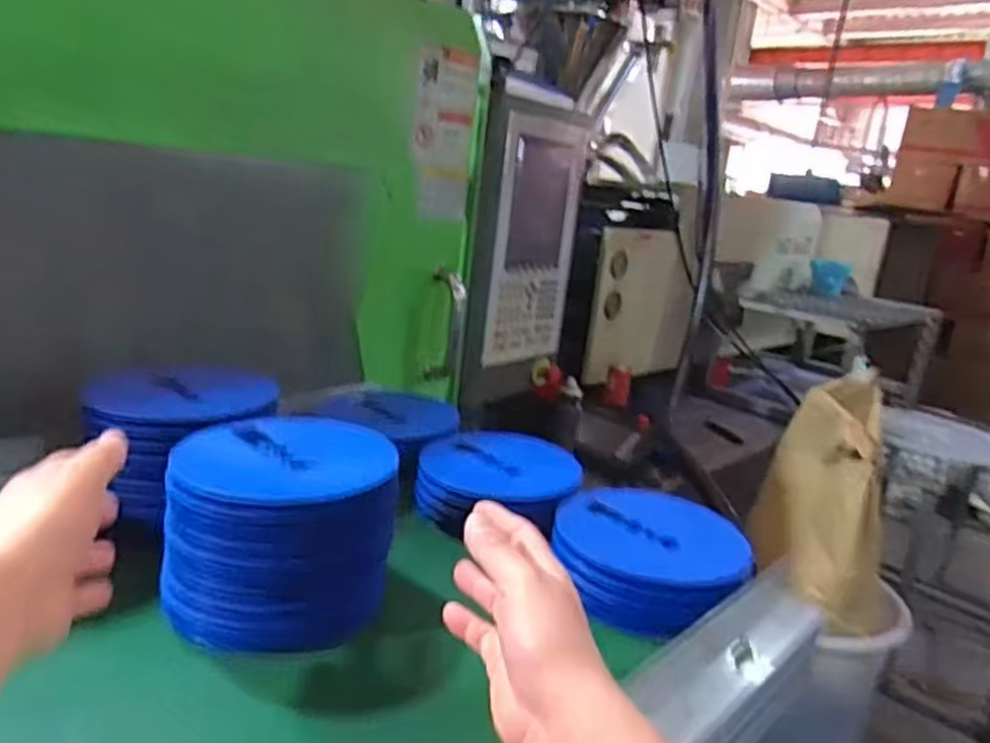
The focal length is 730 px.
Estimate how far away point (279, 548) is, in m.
0.54
